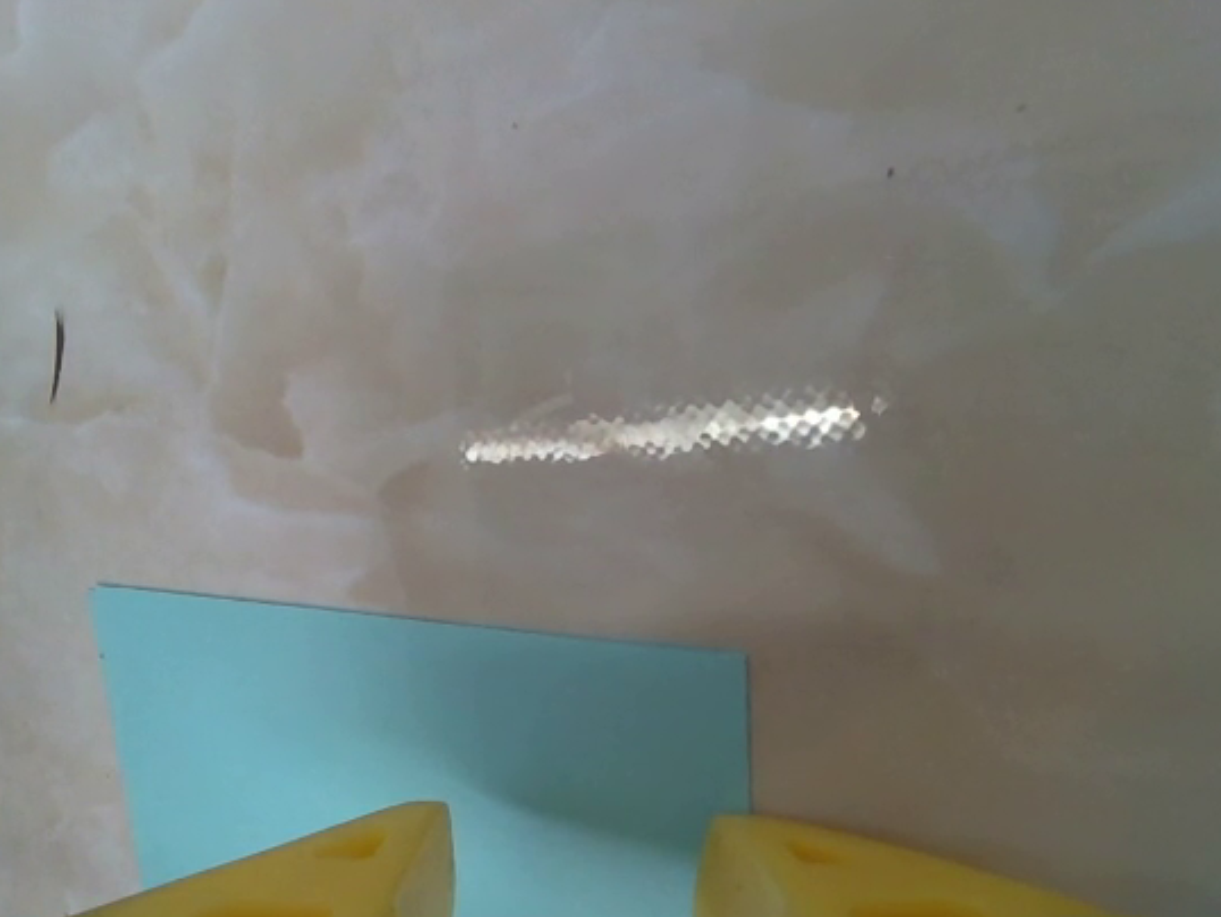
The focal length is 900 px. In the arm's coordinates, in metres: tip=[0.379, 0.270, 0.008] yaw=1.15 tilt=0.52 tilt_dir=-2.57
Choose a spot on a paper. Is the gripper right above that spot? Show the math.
Paper: at (427, 727)
Spot straight below the gripper: (608, 828)
Error right in the image ≈ -0.023 m
Error up in the image ≈ 0.008 m
Image right, in the arm's axes = (cos(yaw), sin(yaw)) = (cos(1.15), sin(1.15)) = (0.408, 0.913)
Image up, in the arm's axes = (-sin(yaw), cos(yaw)) = (-0.913, 0.408)
Move = error right · image right + error up · image up = -0.023 · (0.408, 0.913) + 0.008 · (-0.913, 0.408) = (-0.017, -0.018) m
New position = tip + move = (0.379, 0.270) + (-0.017, -0.018) = (0.362, 0.252) m
Distance to move = √((-0.017)² + (-0.018)²) = 0.025 m
Lined up (within 0.02 m)? 0.025 ≥ 0.02, so no
